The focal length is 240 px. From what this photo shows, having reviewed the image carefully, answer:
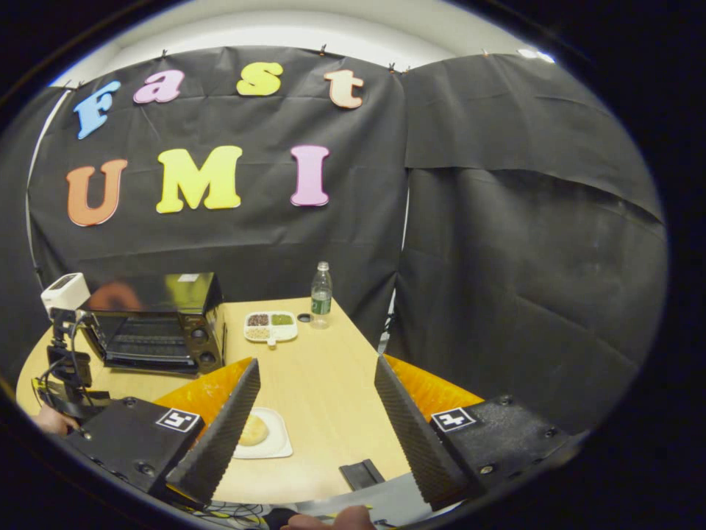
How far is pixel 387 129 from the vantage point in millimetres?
961

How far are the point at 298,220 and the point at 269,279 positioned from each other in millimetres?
308

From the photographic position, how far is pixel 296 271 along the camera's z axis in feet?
3.227

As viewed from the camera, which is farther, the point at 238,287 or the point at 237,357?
the point at 238,287

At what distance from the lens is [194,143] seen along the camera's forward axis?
0.667 metres

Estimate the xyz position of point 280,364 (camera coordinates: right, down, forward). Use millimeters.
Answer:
(-167, 273, 500)

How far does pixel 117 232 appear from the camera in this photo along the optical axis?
567 mm

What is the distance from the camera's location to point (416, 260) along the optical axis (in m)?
1.036

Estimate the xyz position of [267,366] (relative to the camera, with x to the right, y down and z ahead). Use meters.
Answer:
(-0.196, 0.277, 0.482)

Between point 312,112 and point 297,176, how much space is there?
363mm

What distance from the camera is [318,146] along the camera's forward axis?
2.927 ft

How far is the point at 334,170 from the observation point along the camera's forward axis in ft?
3.096

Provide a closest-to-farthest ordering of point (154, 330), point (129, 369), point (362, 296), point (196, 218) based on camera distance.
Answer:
point (129, 369) < point (154, 330) < point (196, 218) < point (362, 296)

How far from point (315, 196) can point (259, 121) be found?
464 millimetres

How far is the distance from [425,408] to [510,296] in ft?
2.272

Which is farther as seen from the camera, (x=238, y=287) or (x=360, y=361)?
(x=238, y=287)

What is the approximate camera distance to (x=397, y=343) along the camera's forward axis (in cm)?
114.0

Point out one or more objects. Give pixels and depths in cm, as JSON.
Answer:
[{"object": "bun", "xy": [252, 430], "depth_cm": 28.7}]
